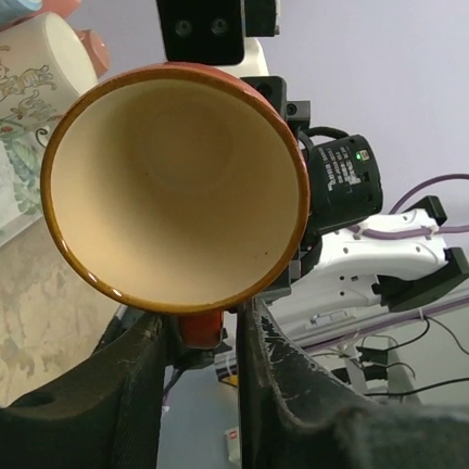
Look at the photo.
(1) Which direction, right or left, should a viewer glance to move from the white floral mug seen at column 23, row 75 over to the orange mug seen at column 176, row 180 in this picture?
(1) left
(2) right
Solution: 2
(2) Which way, left or right in the camera's view, would the orange mug seen at column 176, row 180 move if kicked on the side turned toward the white floral mug seen at column 23, row 75?
(1) left
(2) right
Solution: 2
(3) If you cropped rows off the bottom of the photo one at a time, which of the white floral mug seen at column 23, row 75 or the orange mug seen at column 176, row 180 would disappear first?
(1) the orange mug
(2) the white floral mug
Solution: 1
(4) If you ran a tape measure from the lens to each object, which of the white floral mug seen at column 23, row 75 or the orange mug seen at column 176, row 180 would give the larger reading?
(1) the white floral mug
(2) the orange mug
Solution: 1
